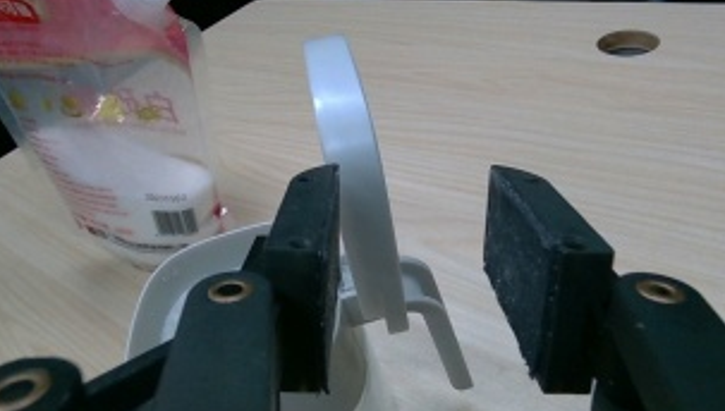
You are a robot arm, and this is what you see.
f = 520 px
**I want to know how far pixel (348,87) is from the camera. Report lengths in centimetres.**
12 centimetres

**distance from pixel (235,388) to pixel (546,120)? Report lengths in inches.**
15 inches

